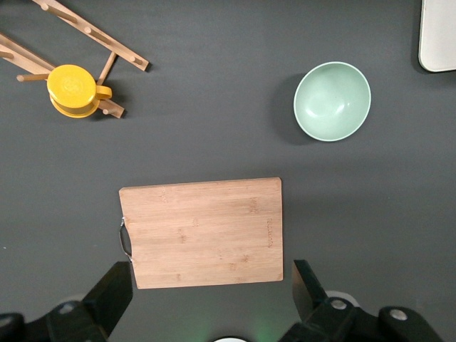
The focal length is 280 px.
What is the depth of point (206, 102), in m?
0.53
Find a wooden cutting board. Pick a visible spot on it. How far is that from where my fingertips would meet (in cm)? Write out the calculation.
Where the fingertips would meet: pixel (212, 278), depth ≈ 16.4 cm
Wooden cutting board: pixel (208, 233), depth ≈ 58.5 cm
Forward = object depth − fingertip depth = 58.5 − 16.4 = 42.1 cm
Right of the fingertips ≈ -3.6 cm
Down from the fingertips ≈ 6.3 cm
Distance = √(forward² + right² + down²) = √(42.1² + (-3.6)² + 6.3²) = 42.7 cm
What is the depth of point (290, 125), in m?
0.54
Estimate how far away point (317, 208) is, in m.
0.58
